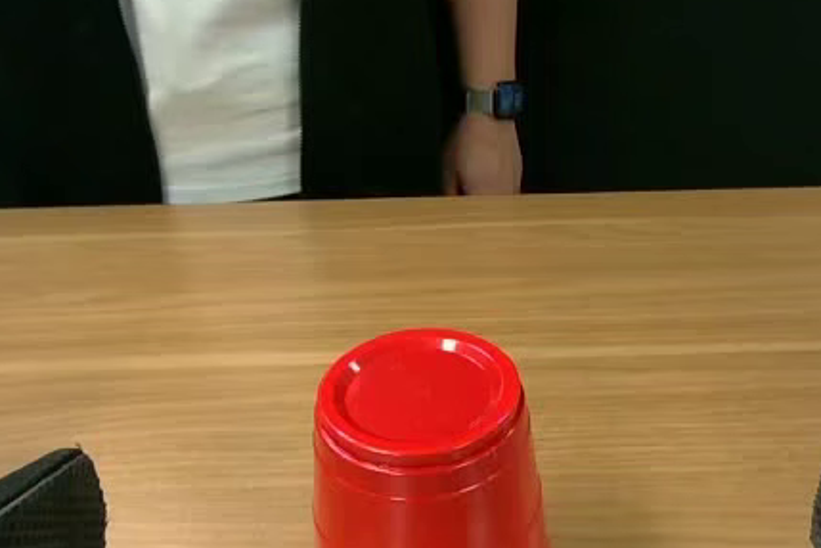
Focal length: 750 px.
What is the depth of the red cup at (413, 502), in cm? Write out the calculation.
Real size: about 7.0 cm
Endpoints: (314, 502), (540, 502)
Size in pixels = 540 - 314 = 226 px
Depth = focal length * real size / size in pixels = 750 * 7.0 / 226 = 23.2 cm
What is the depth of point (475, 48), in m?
0.668
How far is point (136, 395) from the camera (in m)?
0.410
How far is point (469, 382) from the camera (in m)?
0.236
